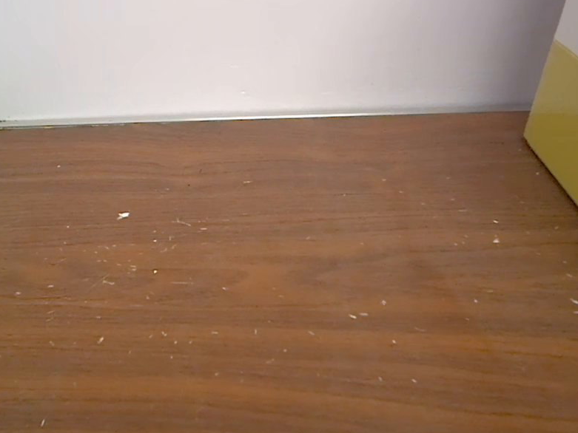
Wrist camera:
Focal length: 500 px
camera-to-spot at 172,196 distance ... 0.366 m.
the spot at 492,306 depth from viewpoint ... 0.299 m.
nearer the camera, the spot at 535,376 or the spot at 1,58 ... The spot at 535,376.
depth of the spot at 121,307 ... 0.277 m.
